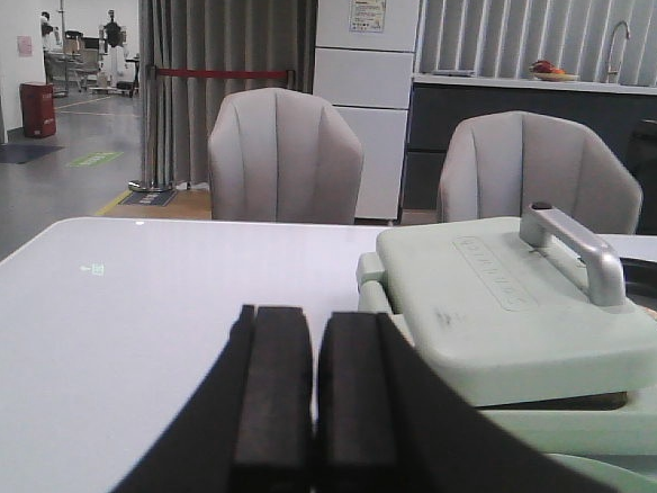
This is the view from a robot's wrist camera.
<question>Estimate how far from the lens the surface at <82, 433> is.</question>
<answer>16.1 in</answer>
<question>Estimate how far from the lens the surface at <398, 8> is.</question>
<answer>120.4 in</answer>
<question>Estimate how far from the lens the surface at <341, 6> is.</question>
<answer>120.6 in</answer>
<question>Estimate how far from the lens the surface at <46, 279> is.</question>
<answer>25.8 in</answer>
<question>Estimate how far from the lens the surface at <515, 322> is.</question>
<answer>15.4 in</answer>
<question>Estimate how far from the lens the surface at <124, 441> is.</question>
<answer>15.9 in</answer>
